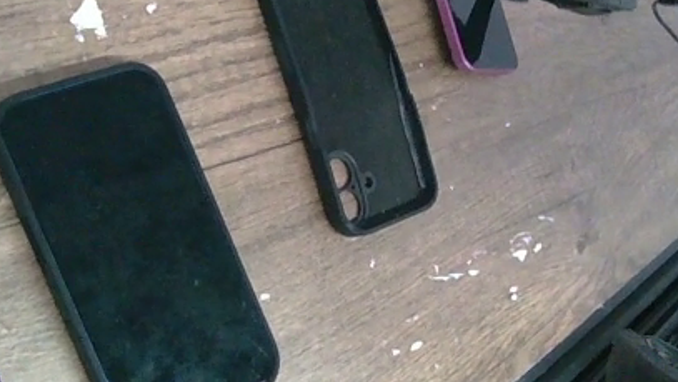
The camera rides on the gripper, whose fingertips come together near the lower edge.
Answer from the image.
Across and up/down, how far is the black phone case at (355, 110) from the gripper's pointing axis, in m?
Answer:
right by 0.030 metres / down by 0.062 metres
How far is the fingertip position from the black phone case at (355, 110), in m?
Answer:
0.264 metres
